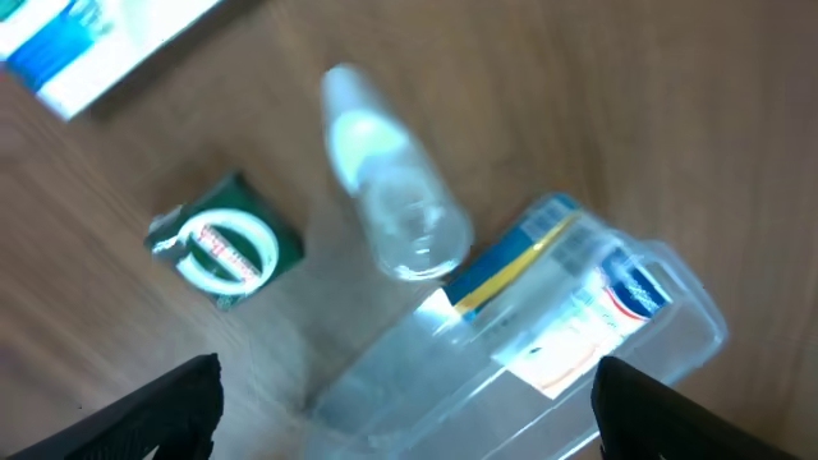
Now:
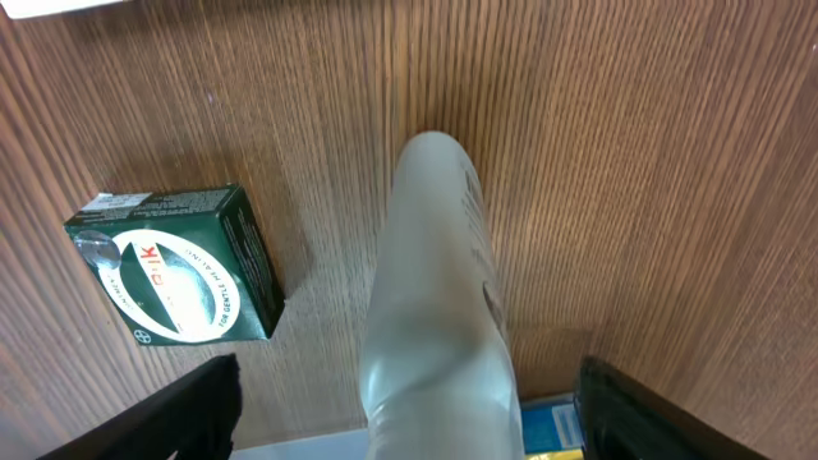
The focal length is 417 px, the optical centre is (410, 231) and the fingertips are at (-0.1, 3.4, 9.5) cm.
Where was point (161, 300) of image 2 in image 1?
[226, 262]
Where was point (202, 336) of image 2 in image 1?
[260, 279]
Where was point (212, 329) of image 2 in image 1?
[264, 270]
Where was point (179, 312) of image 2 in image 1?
[240, 265]
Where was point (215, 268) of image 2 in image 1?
[248, 223]
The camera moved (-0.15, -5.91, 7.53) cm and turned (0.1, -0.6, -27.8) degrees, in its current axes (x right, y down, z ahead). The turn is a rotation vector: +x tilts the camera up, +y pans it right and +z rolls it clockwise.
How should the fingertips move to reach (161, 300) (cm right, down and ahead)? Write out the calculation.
Match in image 1: (226, 262)
Lens distortion: small
Corrected for the turn = (226, 262) rotated by (-0.1, 0.6, 27.8) degrees = (238, 175)
Disparity in y = 175 - 300 = -125 px
Pixels from centre = 175 - 231 = -56 px
Depth = (focal length * move down - pixels from centre * move ahead) / disparity = (417 * (-5.91) - (-56) * 7.53) / (-125) = (-2464.47 - (-421.68)) / (-125) = -2042.79 / (-125) = 16.3 cm
Right of the camera = (x - centre x) * depth / focal length = (161 - 410) * 16.3 / 417 = -9.7 cm
Down from the camera = (y - centre y) * depth / focal length = (300 - 231) * 16.3 / 417 = 2.7 cm
From the fingertips = (right, down, depth) - fingertips = (-9.7, 2.7, 16.3) - (-0.1, 3.4, 9.5) = (-9.6, -0.7, 6.8) cm
Would the fingertips close on that exact spot? no
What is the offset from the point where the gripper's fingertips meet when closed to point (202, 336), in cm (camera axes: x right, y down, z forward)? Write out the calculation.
Match in image 1: (260, 279)
Lens distortion: small
Corrected for the turn = (260, 279) rotated by (-0.1, 0.6, 27.8) degrees = (260, 205)
Disparity in y = 205 - 336 = -131 px
Pixels from centre = 205 - 231 = -26 px
Depth = (focal length * move down - pixels from centre * move ahead) / disparity = (417 * (-5.91) - (-26) * 7.53) / (-131) = (-2464.47 - (-195.78)) / (-131) = -2268.69 / (-131) = 17.3 cm
Right of the camera = (x - centre x) * depth / focal length = (202 - 410) * 17.3 / 417 = -8.6 cm
Down from the camera = (y - centre y) * depth / focal length = (336 - 231) * 17.3 / 417 = 4.4 cm
From the fingertips = (right, down, depth) - fingertips = (-8.6, 4.4, 17.3) - (-0.1, 3.4, 9.5) = (-8.5, 1.0, 7.8) cm
Would the fingertips close on that exact spot? no
